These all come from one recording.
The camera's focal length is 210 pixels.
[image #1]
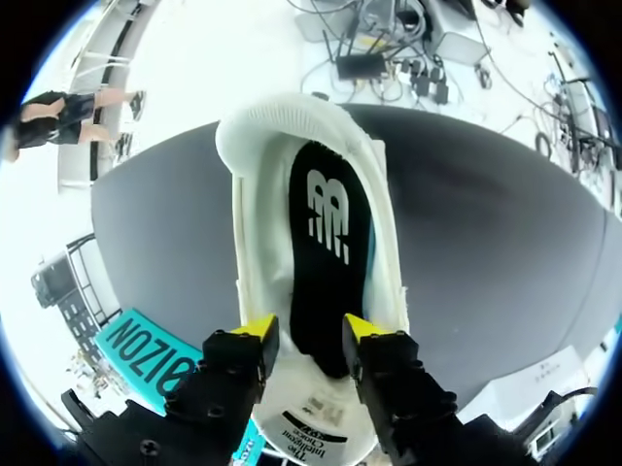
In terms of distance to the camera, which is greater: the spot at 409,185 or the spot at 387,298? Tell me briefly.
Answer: The spot at 409,185 sits farther back.
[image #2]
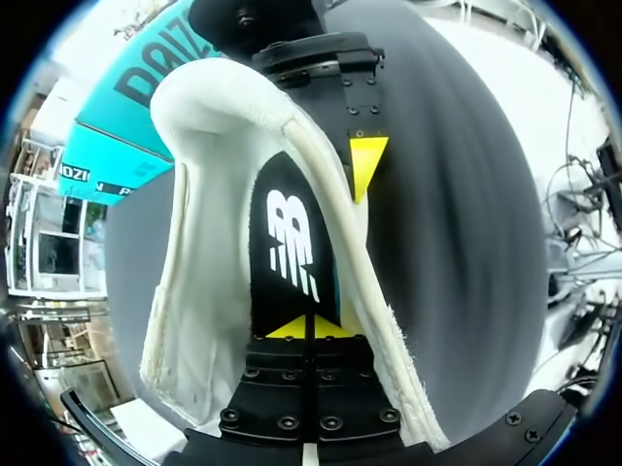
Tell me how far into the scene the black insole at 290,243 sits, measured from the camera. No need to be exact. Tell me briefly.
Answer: It's about 11 cm away.
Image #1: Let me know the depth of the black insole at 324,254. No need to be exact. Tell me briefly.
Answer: It's about 14 cm away.
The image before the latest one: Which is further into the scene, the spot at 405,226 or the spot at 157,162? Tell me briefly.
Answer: I'd go with the spot at 157,162.
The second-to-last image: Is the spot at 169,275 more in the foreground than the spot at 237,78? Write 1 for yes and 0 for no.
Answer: 1
